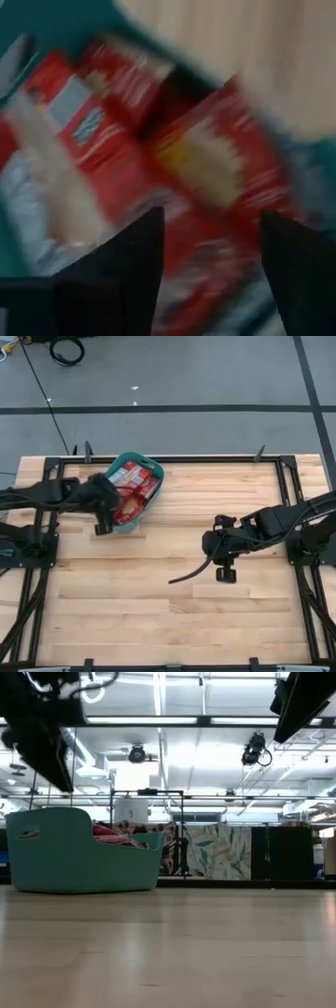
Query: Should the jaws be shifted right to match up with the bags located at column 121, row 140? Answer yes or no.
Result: No
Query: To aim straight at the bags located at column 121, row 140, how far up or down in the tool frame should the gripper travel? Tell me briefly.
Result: I'd say 1.6 centimetres up.
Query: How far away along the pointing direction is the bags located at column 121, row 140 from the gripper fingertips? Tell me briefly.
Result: Estimated 5.8 centimetres.
